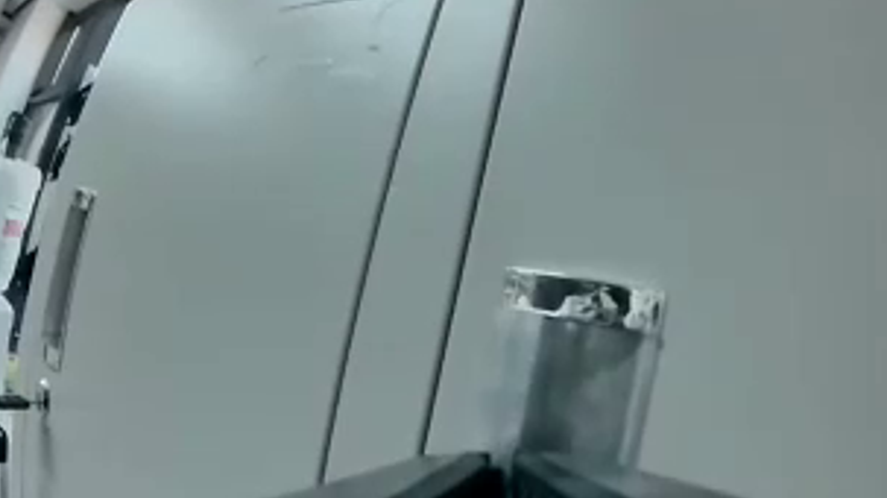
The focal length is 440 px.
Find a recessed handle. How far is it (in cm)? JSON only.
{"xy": [578, 347], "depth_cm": 10.6}
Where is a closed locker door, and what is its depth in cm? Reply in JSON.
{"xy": [885, 227], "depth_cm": 9.2}
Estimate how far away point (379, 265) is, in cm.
13.2
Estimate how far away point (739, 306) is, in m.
0.100
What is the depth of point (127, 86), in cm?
21.9
